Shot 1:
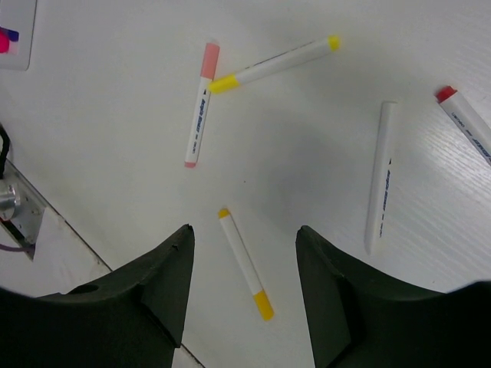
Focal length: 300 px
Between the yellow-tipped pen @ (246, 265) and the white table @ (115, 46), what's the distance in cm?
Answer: 28 cm
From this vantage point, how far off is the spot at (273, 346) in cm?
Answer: 32 cm
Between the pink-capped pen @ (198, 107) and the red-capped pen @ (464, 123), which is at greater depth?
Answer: the pink-capped pen
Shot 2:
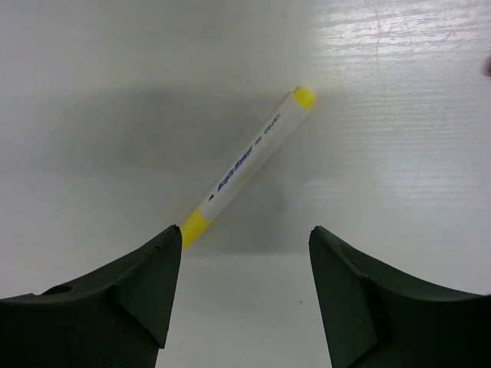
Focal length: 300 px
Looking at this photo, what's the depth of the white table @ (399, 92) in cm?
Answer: 15 cm
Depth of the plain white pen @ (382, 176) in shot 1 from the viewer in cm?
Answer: 24 cm
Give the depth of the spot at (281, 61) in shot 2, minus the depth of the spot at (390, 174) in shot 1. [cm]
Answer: -9 cm
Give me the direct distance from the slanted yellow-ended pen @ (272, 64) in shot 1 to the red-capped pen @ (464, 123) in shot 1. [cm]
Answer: 15 cm
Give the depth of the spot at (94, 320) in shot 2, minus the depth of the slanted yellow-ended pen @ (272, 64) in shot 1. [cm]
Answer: -20 cm
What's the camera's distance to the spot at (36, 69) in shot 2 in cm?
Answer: 16 cm
